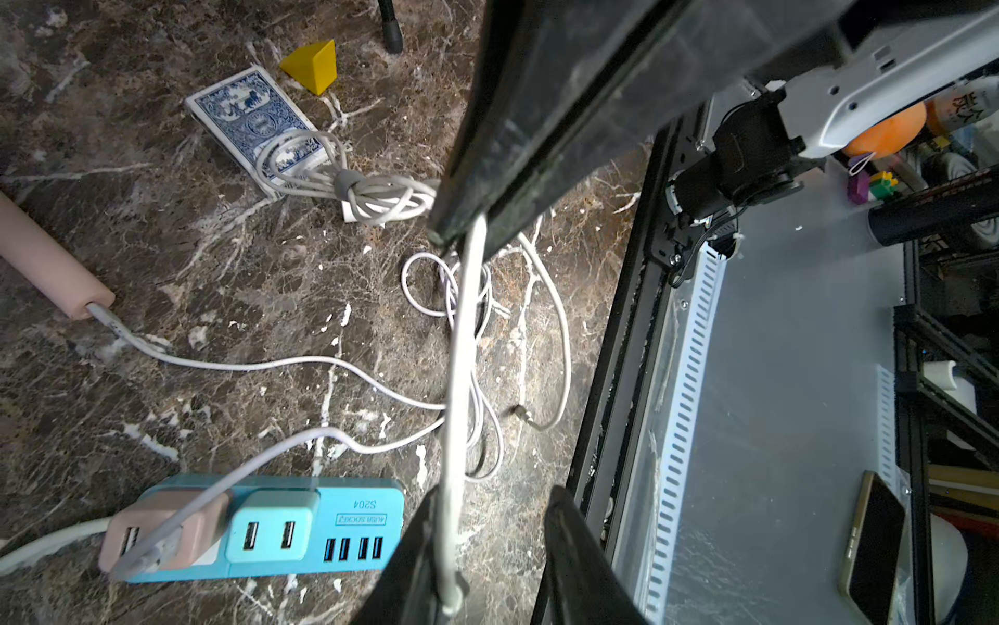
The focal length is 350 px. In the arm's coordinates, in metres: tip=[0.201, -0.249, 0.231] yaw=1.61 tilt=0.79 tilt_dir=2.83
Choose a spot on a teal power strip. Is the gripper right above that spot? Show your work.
Teal power strip: at (348, 511)
Going straight down, the gripper lands at: (407, 436)
Offset right in the picture ≈ -0.041 m
Offset up in the picture ≈ -0.043 m
Picture right, in the arm's axes = (cos(yaw), sin(yaw)) = (cos(1.61), sin(1.61)) = (-0.039, 0.999)
Picture up, in the arm's axes = (-sin(yaw), cos(yaw)) = (-0.999, -0.039)
Move = offset right * picture right + offset up * picture up = -0.041 * (-0.039, 0.999) + (-0.043) * (-0.999, -0.039) = (0.045, -0.039) m
New position = tip + move = (0.201, -0.249) + (0.045, -0.039) = (0.246, -0.288) m
Length of the move = sqrt(0.045^2 + (-0.039)^2) = 0.060 m
Lined up (within 0.02 m)? 0.060 >= 0.02, so no
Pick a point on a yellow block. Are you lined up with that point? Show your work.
Yellow block: at (310, 63)
Going straight down, the gripper lands at: (407, 436)
Offset right in the picture ≈ -0.103 m
Offset up in the picture ≈ 0.289 m
Picture right, in the arm's axes = (cos(yaw), sin(yaw)) = (cos(1.61), sin(1.61)) = (-0.039, 0.999)
Picture up, in the arm's axes = (-sin(yaw), cos(yaw)) = (-0.999, -0.039)
Move = offset right * picture right + offset up * picture up = -0.103 * (-0.039, 0.999) + 0.289 * (-0.999, -0.039) = (-0.285, -0.114) m
New position = tip + move = (0.201, -0.249) + (-0.285, -0.114) = (-0.084, -0.363) m
Length of the move = sqrt((-0.285)^2 + (-0.114)^2) = 0.307 m
Lined up (within 0.02 m)? 0.307 >= 0.02, so no
